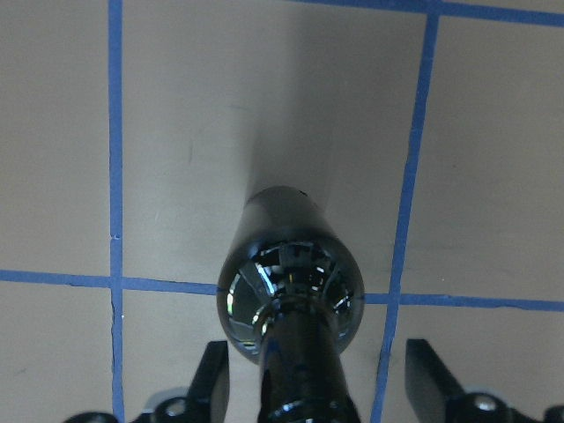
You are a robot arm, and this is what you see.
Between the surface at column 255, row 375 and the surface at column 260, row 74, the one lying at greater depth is the surface at column 255, row 375.
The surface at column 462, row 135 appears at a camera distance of 13.2 inches.
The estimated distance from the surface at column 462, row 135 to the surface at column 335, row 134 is 4.1 inches.
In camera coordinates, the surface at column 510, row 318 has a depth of 14.7 inches.
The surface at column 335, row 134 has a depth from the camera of 13.0 inches.
